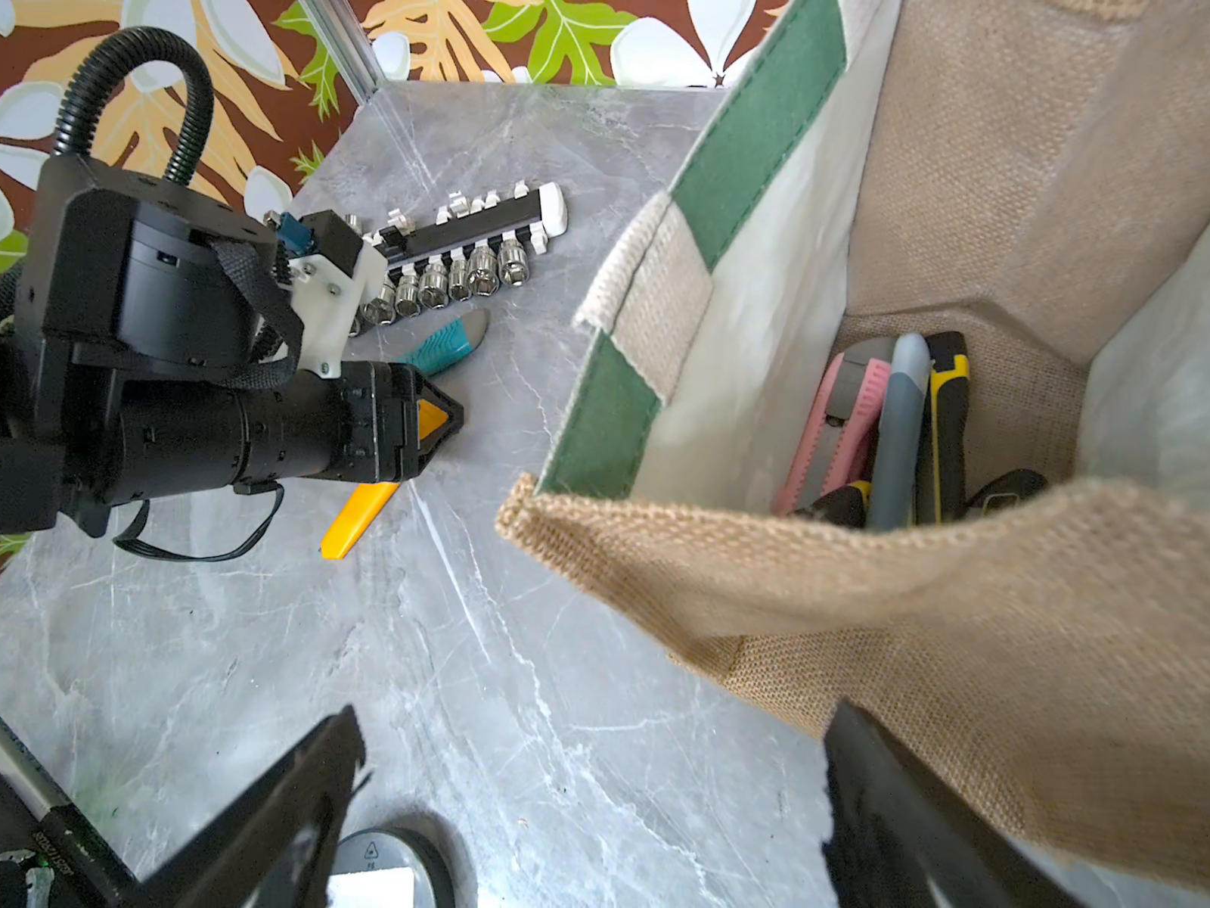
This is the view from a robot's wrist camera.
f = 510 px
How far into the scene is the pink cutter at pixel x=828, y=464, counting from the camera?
It's about 11.3 inches away.
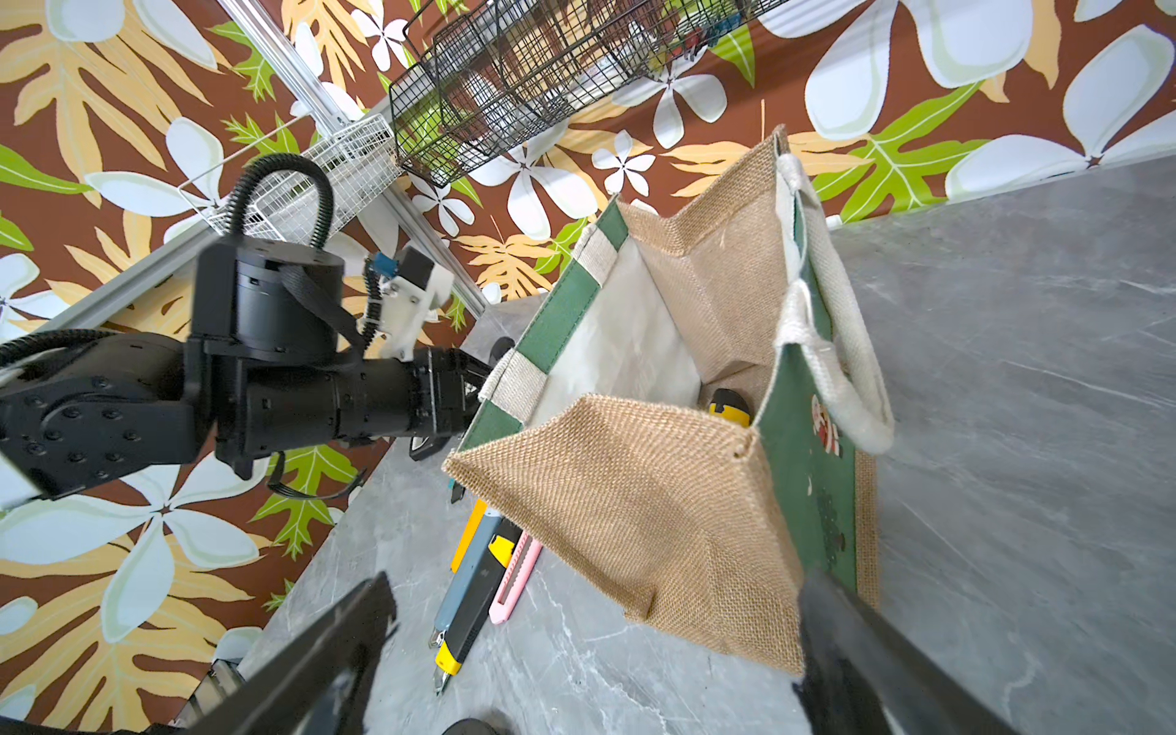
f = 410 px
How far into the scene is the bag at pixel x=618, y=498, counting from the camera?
It's about 9.5 inches away.
